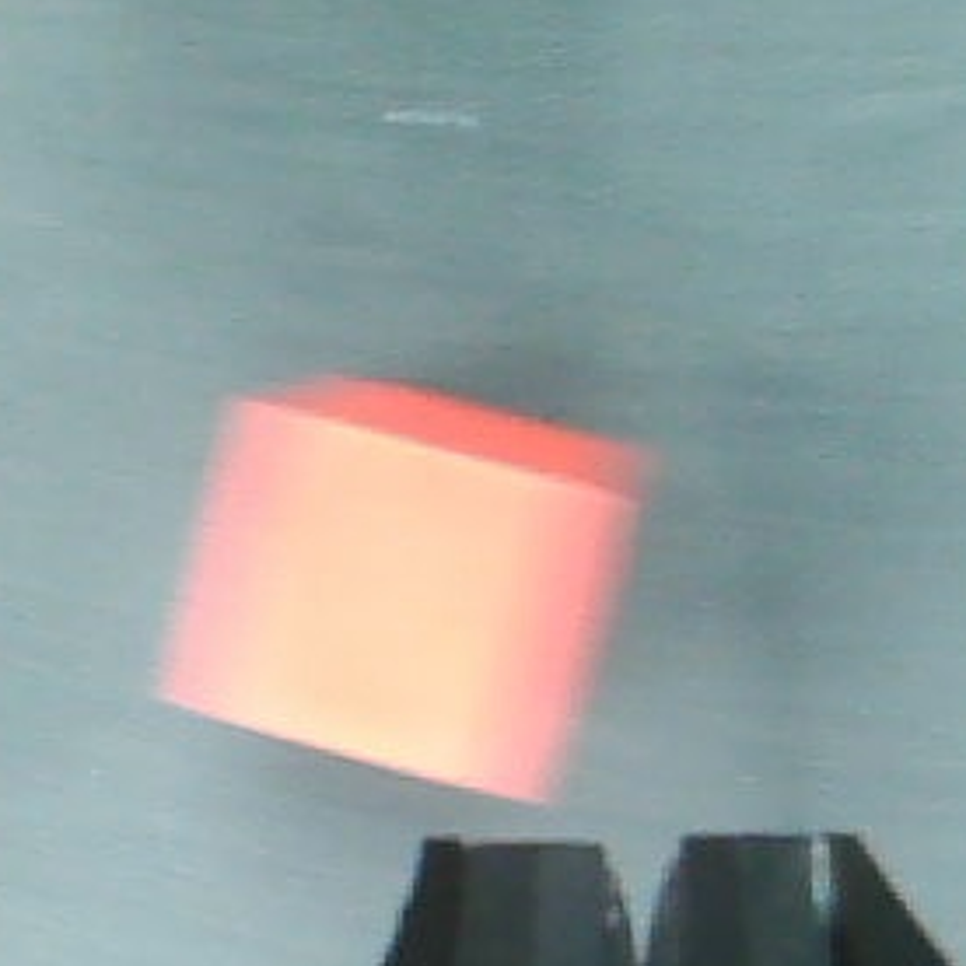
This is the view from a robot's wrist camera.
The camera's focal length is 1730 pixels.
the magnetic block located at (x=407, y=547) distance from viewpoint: 18.0 centimetres
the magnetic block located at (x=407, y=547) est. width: 5.2 centimetres
